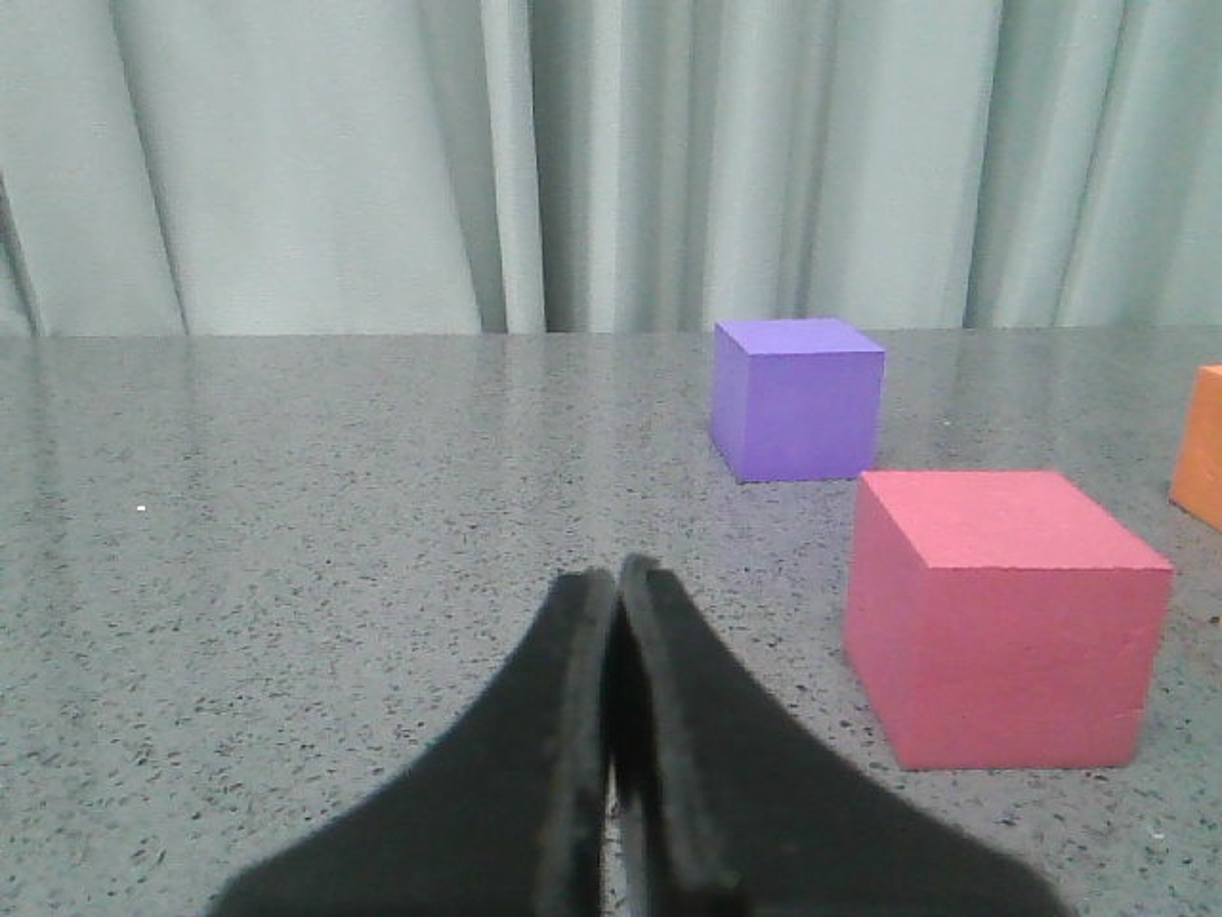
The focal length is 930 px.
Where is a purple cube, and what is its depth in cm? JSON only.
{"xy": [795, 381], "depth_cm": 39.9}
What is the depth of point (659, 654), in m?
0.095
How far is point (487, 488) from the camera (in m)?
0.404
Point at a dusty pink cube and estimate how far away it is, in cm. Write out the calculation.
Pixel: (1007, 606)
Edge pixels: (846, 619), (1161, 619)
Size in the image = 1161 - 846 = 315 px
Physical size ≈ 8.4 cm
Depth = focal length × physical size / size in the image = 930 × 8.4 / 315 = 24.8 cm
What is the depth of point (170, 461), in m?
0.430
